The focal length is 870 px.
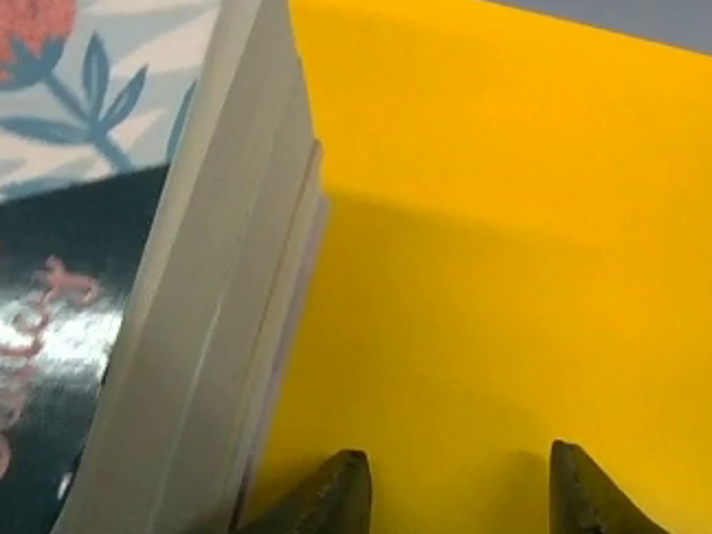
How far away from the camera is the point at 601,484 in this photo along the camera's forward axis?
11.4 centimetres

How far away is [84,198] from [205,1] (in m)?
0.024

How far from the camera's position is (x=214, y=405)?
114mm

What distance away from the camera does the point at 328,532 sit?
0.108m

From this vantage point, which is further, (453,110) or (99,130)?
(453,110)

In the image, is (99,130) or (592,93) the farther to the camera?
(592,93)

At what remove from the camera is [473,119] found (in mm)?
173

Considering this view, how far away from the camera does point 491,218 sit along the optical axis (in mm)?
164

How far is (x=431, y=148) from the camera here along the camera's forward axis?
171mm

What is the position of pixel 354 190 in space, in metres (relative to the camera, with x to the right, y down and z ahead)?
(0.000, -0.014, 0.168)

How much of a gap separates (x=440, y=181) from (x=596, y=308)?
3.9 cm

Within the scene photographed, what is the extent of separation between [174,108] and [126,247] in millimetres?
15

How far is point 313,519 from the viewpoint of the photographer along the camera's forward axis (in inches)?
4.19

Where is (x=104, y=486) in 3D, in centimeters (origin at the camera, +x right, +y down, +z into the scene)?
(-2.4, 2.1, 8.5)

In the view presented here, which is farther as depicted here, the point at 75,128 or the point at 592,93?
the point at 592,93

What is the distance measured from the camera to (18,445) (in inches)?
3.12

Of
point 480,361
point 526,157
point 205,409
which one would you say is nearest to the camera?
point 205,409

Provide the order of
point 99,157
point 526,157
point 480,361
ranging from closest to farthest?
1. point 99,157
2. point 480,361
3. point 526,157

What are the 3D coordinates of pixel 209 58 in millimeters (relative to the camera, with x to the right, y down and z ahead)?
(-14, -20, 91)

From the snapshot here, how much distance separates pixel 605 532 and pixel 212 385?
2.03 inches

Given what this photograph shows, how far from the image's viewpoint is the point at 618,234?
0.529 feet

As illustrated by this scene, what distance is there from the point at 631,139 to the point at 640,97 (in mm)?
10
